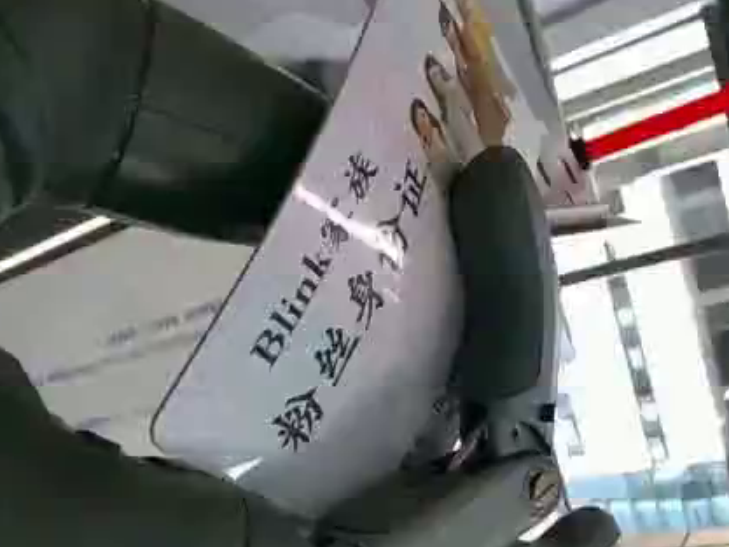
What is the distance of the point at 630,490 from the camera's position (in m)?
3.59

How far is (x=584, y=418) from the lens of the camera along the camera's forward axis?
3694 mm

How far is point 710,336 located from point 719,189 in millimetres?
672

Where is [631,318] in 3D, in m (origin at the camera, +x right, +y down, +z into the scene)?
(1.289, 0.214, 3.500)

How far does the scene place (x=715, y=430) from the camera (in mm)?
3309

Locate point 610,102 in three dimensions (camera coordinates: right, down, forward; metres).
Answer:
(1.224, -0.854, 3.681)

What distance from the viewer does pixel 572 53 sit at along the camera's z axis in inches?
133.57

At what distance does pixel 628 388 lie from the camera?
3.54 metres

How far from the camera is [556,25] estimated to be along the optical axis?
3.40m

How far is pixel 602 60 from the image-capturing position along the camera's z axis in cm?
362.6

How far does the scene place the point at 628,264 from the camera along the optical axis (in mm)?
3477

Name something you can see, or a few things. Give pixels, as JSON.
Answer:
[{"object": "white card", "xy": [331, 322]}]
